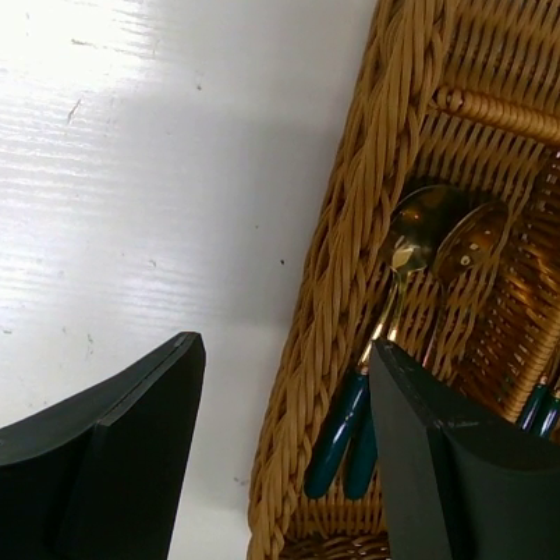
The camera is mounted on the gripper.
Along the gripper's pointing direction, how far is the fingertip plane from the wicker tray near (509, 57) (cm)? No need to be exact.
14

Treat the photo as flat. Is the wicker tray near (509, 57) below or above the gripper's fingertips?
above

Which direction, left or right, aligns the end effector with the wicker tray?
right

